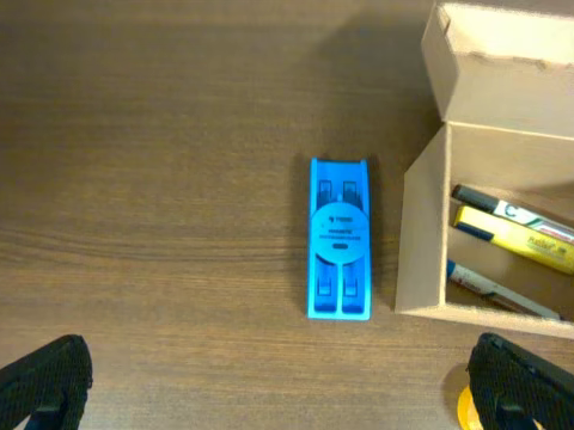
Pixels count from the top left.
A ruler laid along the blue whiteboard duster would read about 14.7 centimeters.
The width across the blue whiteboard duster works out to 5.3 centimeters.
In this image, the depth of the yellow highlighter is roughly 34.7 centimeters.
